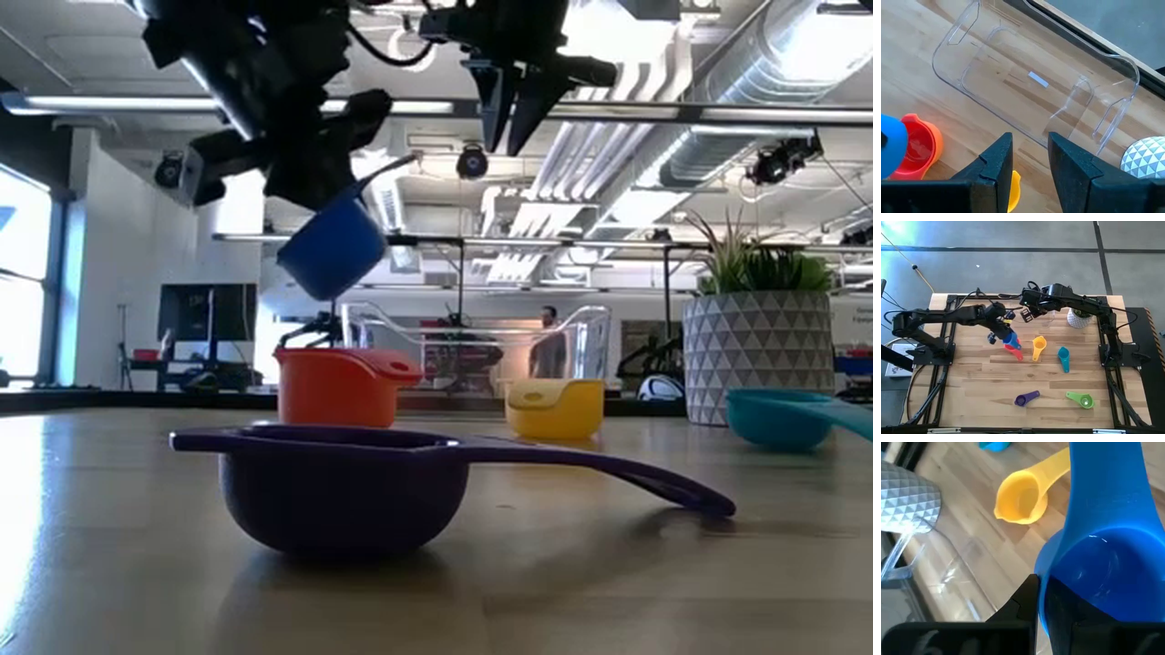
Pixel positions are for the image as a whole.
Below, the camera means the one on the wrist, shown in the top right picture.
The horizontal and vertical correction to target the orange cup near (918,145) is 0.169 m to the left and 0.114 m down.
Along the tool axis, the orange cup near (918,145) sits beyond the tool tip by 0.178 m.
